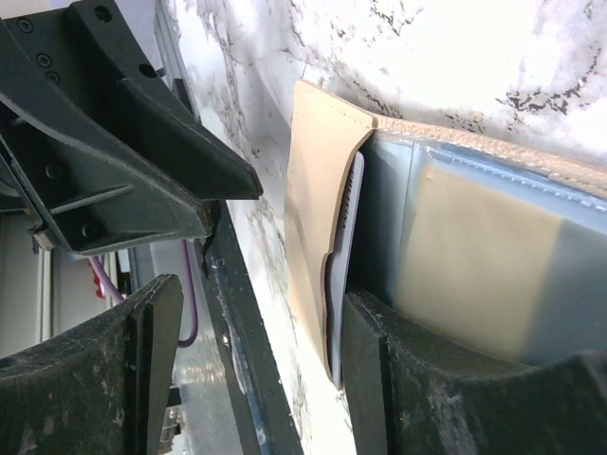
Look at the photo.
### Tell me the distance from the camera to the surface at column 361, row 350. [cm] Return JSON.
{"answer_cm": 10.0}

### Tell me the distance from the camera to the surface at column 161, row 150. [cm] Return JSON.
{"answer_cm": 18.1}

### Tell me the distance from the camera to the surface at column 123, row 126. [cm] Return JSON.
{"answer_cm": 18.7}

